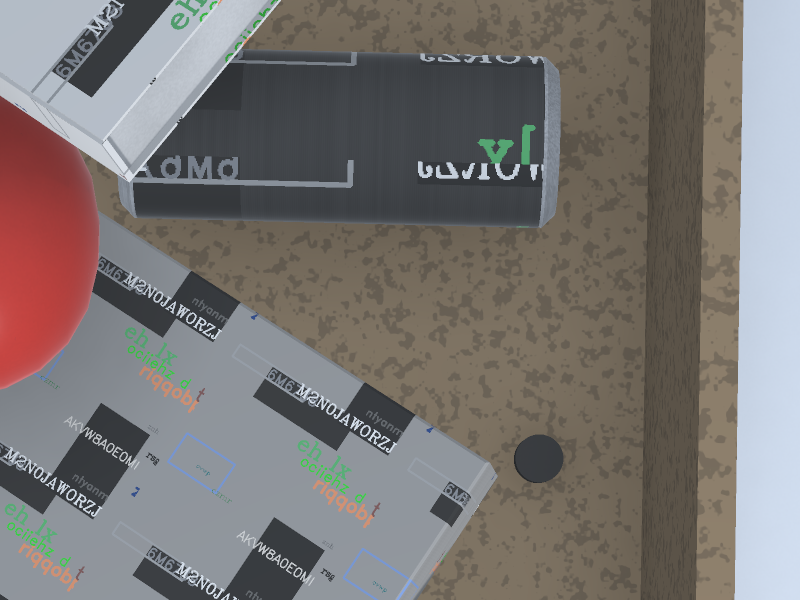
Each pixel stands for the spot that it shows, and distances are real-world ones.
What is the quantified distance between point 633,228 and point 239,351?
7.11 inches

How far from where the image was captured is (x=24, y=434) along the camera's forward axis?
808 millimetres

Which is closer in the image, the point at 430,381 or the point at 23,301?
the point at 23,301

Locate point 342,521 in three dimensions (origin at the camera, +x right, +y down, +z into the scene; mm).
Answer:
(-15, 60, 792)

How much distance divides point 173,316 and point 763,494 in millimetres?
224

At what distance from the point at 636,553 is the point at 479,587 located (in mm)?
51

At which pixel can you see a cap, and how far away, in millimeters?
[538, 458], 918 millimeters

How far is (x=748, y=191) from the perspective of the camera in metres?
0.941

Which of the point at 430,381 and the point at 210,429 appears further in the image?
the point at 430,381

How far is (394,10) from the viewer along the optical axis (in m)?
0.942

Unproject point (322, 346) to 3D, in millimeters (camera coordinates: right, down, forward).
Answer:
(-25, 15, 934)

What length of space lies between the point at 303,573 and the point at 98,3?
167 mm

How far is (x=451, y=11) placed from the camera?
943 millimetres

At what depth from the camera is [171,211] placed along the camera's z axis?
902mm

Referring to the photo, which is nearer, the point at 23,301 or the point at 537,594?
the point at 23,301

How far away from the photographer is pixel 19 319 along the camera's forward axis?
75.0cm

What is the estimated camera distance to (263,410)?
0.801 meters

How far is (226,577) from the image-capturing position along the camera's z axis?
2.601 feet
